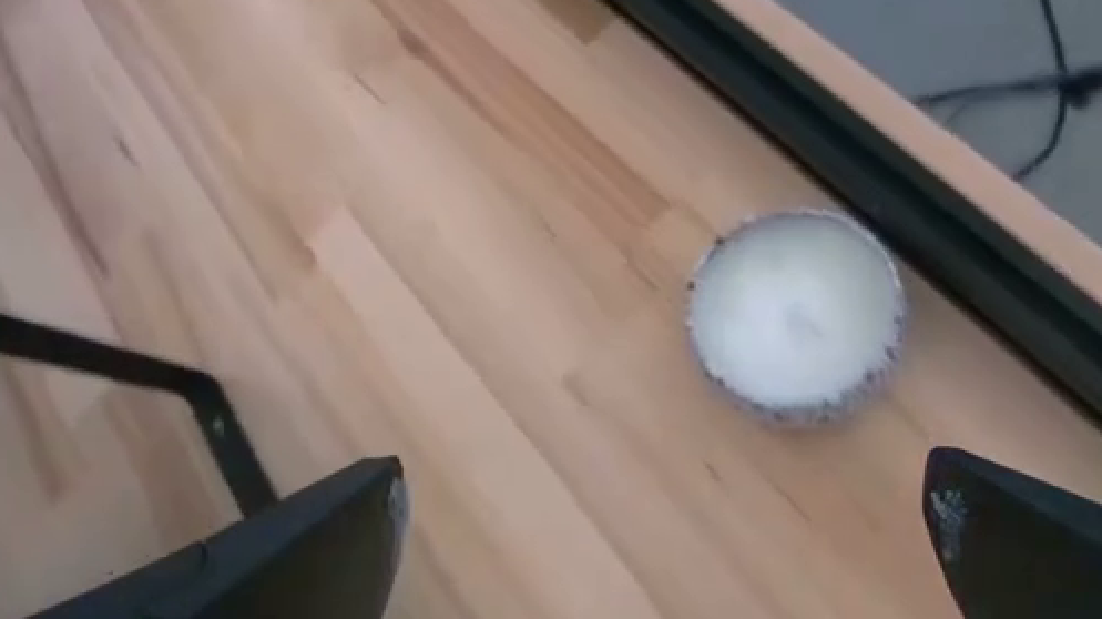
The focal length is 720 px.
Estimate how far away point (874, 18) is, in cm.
113.4
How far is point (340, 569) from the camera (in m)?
0.08
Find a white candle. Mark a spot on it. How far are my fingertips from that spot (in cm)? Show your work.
Where the fingertips would meet: at (673, 475), depth ≈ 10.9 cm
White candle: at (792, 316), depth ≈ 20.5 cm
Forward = object depth − fingertip depth = 20.5 − 10.9 = 9.6 cm
Right of the fingertips ≈ 4.3 cm
Down from the fingertips ≈ -2.9 cm
Distance = √(forward² + right² + down²) = √(9.6² + 4.3² + (-2.9)²) = 10.9 cm
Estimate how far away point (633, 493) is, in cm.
23.8
